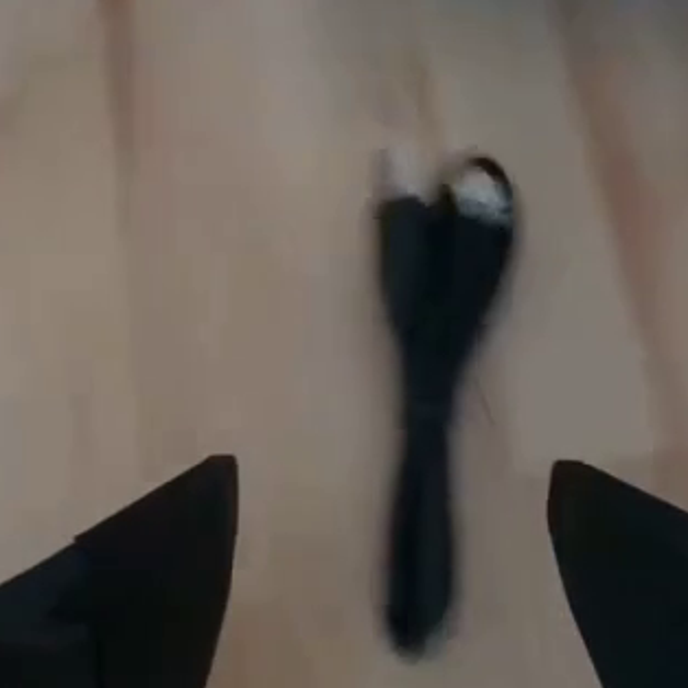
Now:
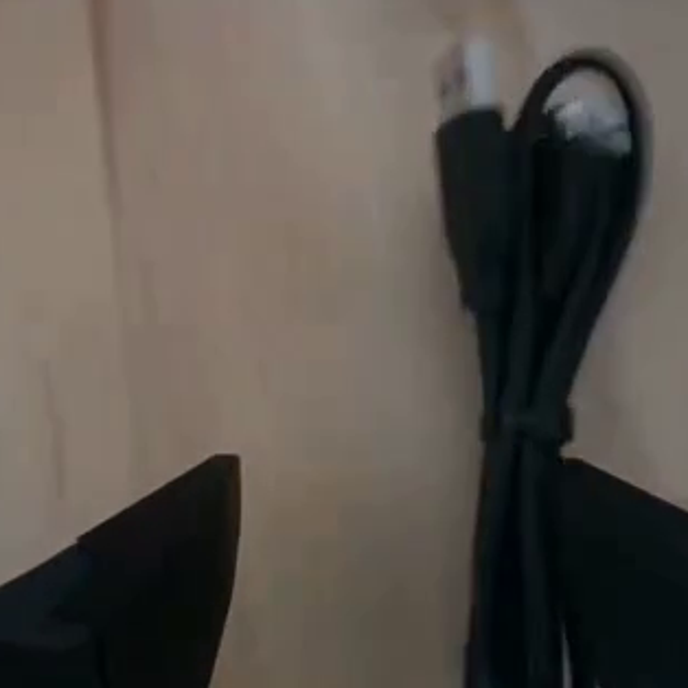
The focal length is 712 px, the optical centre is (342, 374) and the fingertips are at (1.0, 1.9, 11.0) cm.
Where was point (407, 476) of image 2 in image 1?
[337, 450]
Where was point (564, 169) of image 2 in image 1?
[457, 239]
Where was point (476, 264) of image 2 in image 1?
[398, 299]
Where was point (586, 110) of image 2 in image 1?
[479, 196]
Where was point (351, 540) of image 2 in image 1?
[296, 501]
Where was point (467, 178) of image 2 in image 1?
[395, 242]
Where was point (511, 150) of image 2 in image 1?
[427, 221]
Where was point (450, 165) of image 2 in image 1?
[385, 233]
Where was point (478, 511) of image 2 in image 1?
[394, 484]
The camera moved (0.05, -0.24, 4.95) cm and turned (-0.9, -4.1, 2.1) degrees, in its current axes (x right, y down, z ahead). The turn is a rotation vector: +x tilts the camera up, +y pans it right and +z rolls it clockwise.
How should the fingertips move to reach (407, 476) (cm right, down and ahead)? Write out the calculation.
Match in image 1: (337, 450)
Lens distortion: small
With the camera's turn undone = (337, 450) rotated by (0.9, 4.1, -2.1) degrees = (391, 438)
Shift in y = 438 − 476 = -38 px
Pixels from centre = 438 − 374 = 64 px
Depth = (focal length × move down − pixels from centre × move ahead) / shift = (712 × (-0.24) − 64 × 4.95) / (-38) = (-170.88 − 316.8) / (-38) = -487.68 / (-38) = 12.8 cm
Right of the camera = (x − centre x) × depth / focal length = (407 − 342) × 12.8 / 712 = 1.2 cm
Down from the camera = (y − centre y) × depth / focal length = (476 − 374) × 12.8 / 712 = 1.8 cm
Offset = (right, down, depth) − fingertips = (1.2, 1.8, 12.8) − (1.0, 1.9, 11.0) = (0.2, -0.1, 1.8) cm
If I closed now, would that point be between the fingertips? no
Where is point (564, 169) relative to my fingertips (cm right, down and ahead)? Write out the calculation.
Match in image 1: (457, 239)
Lens distortion: small
With the camera's turn undone = (457, 239) rotated by (0.9, 4.1, -2.1) degrees = (505, 220)
Shift in x = 505 − 564 = -59 px
Pixels from centre = 505 − 342 = 163 px
Depth = (focal length × move right − pixels from centre × move ahead) / shift = (712 × 0.05 − 163 × 4.95) / (-59) = (35.6 − 806.85) / (-59) = -771.25 / (-59) = 13.1 cm
Right of the camera = (x − centre x) × depth / focal length = (564 − 342) × 13.1 / 712 = 4.1 cm
Down from the camera = (y − centre y) × depth / focal length = (169 − 374) × 13.1 / 712 = -3.8 cm
Offset = (right, down, depth) − fingertips = (4.1, -3.8, 13.1) − (1.0, 1.9, 11.0) = (3.1, -5.7, 2.1) cm
If I closed now, would that point be between the fingertips? no
